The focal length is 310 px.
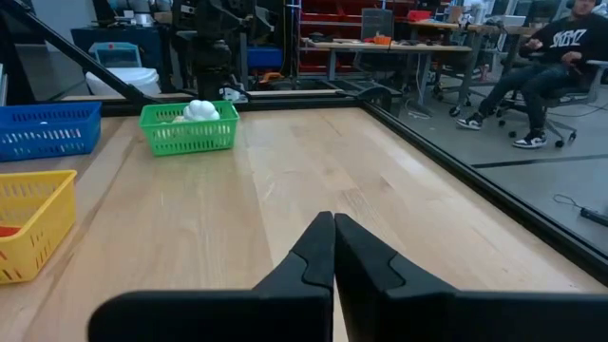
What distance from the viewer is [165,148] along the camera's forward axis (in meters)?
0.49

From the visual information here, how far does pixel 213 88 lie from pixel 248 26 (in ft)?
0.66

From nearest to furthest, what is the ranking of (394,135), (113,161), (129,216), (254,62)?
(129,216), (113,161), (394,135), (254,62)

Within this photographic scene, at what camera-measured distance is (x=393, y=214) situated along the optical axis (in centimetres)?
37.9

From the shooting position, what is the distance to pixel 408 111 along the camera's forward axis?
371.6 cm

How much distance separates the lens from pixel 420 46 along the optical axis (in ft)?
11.16

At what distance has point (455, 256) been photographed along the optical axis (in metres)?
0.32

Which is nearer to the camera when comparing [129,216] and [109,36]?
[129,216]

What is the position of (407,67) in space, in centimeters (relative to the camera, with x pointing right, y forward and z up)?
(123.7, 371.0, 126.6)

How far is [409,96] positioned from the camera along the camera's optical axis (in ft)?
12.73

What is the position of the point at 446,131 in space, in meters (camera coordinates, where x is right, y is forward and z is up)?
(1.481, 3.193, 0.427)

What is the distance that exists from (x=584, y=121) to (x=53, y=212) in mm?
4879

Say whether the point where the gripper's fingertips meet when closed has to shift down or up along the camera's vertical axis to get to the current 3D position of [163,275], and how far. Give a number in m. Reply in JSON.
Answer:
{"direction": "down", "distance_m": 0.076}

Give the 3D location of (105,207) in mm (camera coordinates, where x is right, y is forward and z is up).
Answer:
(-239, 366, -42)

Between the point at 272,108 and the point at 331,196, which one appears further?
the point at 272,108

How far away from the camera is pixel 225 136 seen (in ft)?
1.68

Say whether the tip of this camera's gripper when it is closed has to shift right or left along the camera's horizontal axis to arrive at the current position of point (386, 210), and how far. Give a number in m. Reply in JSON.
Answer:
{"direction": "right", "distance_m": 0.092}

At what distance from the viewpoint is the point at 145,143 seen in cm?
53.4

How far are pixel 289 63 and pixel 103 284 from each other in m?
3.75

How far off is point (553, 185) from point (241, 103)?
2.56 m

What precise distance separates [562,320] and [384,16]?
3.92 meters

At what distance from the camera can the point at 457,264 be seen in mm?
308

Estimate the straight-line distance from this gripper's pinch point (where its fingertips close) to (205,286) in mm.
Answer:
207

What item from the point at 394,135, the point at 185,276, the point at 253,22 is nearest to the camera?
the point at 185,276

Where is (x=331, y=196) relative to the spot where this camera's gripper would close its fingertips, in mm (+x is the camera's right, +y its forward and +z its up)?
(24, 301, -13)

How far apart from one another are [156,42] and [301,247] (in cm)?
271.9

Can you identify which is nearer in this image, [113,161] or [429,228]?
[429,228]
